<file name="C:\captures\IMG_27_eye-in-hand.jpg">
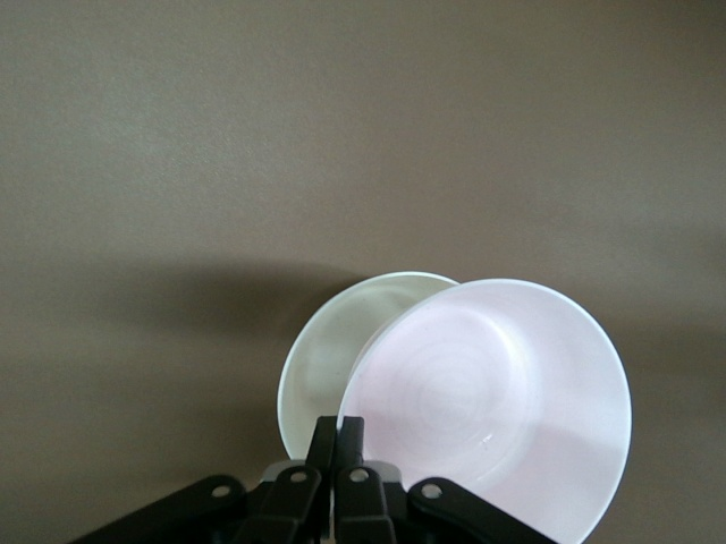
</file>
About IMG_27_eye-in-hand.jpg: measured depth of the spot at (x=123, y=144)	0.197 meters
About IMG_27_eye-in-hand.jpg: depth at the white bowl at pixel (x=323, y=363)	0.236 meters
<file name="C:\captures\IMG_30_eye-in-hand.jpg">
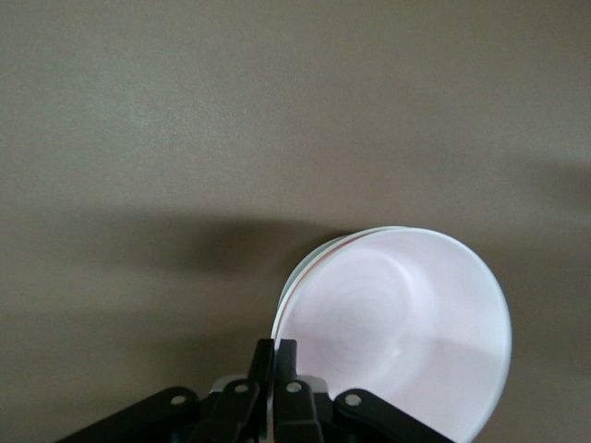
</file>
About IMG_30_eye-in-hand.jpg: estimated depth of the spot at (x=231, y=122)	0.186 meters
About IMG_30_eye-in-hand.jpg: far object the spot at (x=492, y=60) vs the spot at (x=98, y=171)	The spot at (x=492, y=60)
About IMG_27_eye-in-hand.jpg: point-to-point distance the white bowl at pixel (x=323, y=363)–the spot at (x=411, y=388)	0.061 meters
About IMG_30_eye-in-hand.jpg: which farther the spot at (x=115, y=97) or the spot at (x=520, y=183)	The spot at (x=520, y=183)
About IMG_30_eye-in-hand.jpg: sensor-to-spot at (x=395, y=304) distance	0.198 meters
